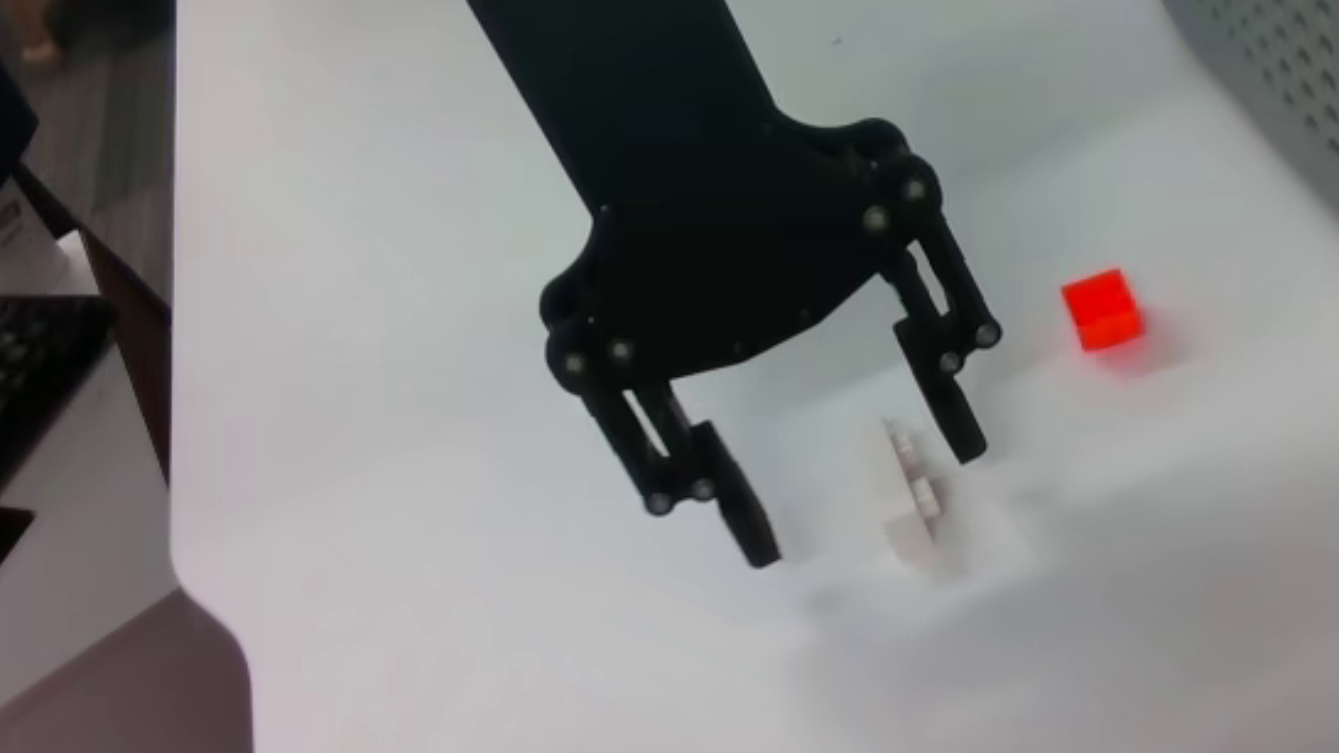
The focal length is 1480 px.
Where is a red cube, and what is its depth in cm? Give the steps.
Location: (1097, 310)
Endpoints: (1091, 277), (1118, 348)
Span in the image = sqrt((1118 - 1091)^2 + (348 - 277)^2) = 76 px
True span: about 1.9 cm
Distance = focal length * true span / span in the image = 1480 * 1.9 / 76 = 37.0 cm
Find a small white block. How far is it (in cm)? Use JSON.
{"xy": [918, 499], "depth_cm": 35.3}
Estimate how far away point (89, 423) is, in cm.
83.6
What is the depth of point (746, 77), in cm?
26.2
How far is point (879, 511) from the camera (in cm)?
36.6
